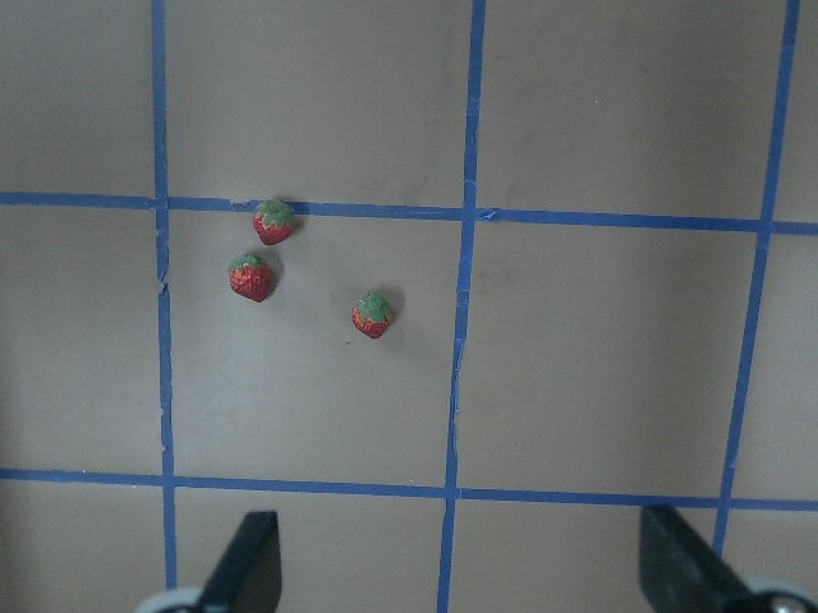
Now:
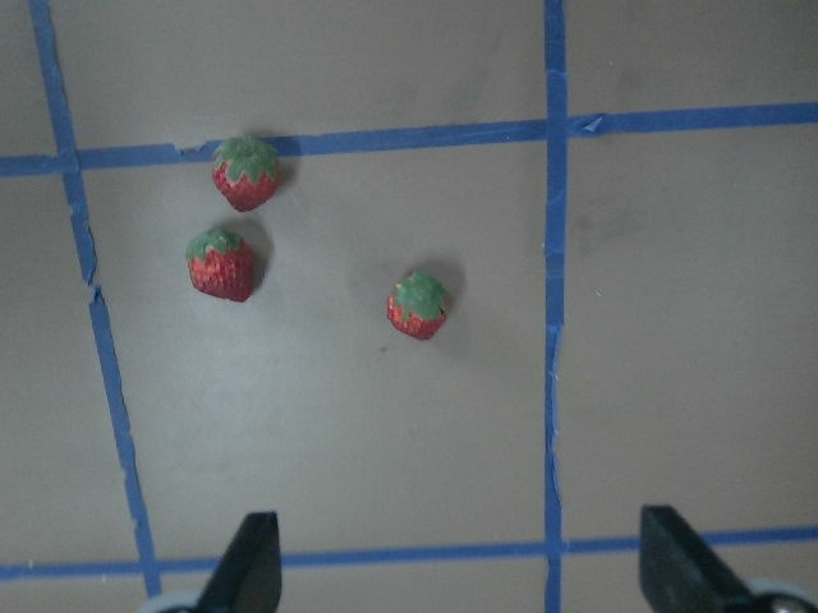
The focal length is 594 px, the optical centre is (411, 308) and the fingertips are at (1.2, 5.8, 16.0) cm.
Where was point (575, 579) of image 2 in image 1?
[464, 517]
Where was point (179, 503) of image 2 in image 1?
[196, 436]
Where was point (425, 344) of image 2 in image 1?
[374, 341]
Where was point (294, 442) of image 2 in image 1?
[281, 400]
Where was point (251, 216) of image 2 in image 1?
[272, 248]
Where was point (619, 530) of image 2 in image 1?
[496, 484]
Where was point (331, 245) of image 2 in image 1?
[321, 272]
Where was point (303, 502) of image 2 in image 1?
[282, 444]
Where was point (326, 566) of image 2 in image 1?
[293, 492]
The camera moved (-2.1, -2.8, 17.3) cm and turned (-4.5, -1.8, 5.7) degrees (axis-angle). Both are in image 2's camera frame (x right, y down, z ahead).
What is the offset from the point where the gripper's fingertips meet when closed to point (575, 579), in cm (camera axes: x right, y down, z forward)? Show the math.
In image 1: (464, 517)
Lens distortion: small
Corrected for the turn = (464, 517) rotated by (4.5, 1.8, -5.7) degrees = (499, 460)
Disparity in y = 460 − 579 = -119 px
Pixels from centre = 460 − 308 = 152 px
Depth = (focal length × move down − pixels from centre × move ahead) ÷ disparity = (594 × (-2.8) − 152 × 17.3) ÷ (-119) = (-1663.2 − 2629.6) ÷ (-119) = -4292.8 ÷ (-119) = 36.1 cm
Right of the camera = (x − centre x) × depth ÷ focal length = (575 − 411) × 36.1 ÷ 594 = 10.0 cm
Down from the camera = (y − centre y) × depth ÷ focal length = (579 − 308) × 36.1 ÷ 594 = 16.5 cm
Offset = (right, down, depth) − fingertips = (10.0, 16.5, 36.1) − (1.2, 5.8, 16.0) = (8.8, 10.7, 20.1) cm
Would the fingertips close on that exact spot? no
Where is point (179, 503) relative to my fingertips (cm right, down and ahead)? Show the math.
In image 1: (196, 436)
Lens distortion: small
Corrected for the turn = (196, 436) rotated by (4.5, 1.8, -5.7) degrees = (231, 406)
Disparity in y = 406 − 503 = -97 px
Pixels from centre = 406 − 308 = 98 px
Depth = (focal length × move down − pixels from centre × move ahead) ÷ disparity = (594 × (-2.8) − 98 × 17.3) ÷ (-97) = (-1663.2 − 1695.4) ÷ (-97) = -3358.6 ÷ (-97) = 34.6 cm
Right of the camera = (x − centre x) × depth ÷ focal length = (179 − 411) × 34.6 ÷ 594 = -13.5 cm
Down from the camera = (y − centre y) × depth ÷ focal length = (503 − 308) × 34.6 ÷ 594 = 11.4 cm
Offset = (right, down, depth) − fingertips = (-13.5, 11.4, 34.6) − (1.2, 5.8, 16.0) = (-14.7, 5.6, 18.6) cm
Would the fingertips close on that exact spot? no
